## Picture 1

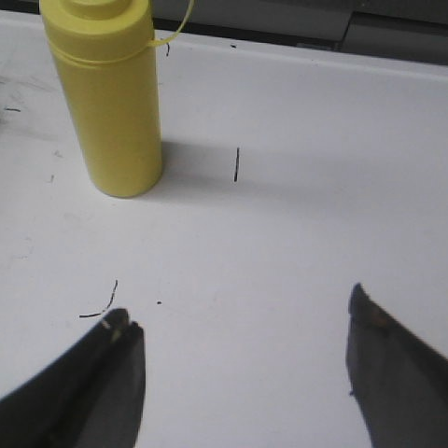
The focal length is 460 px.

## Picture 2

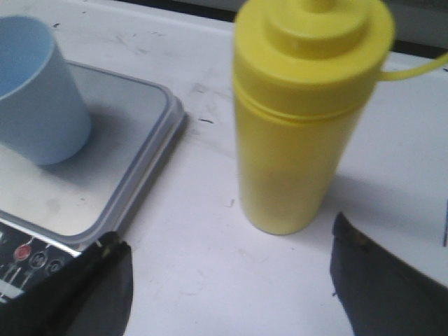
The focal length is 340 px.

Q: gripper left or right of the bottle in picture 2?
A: left
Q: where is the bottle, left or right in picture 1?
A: left
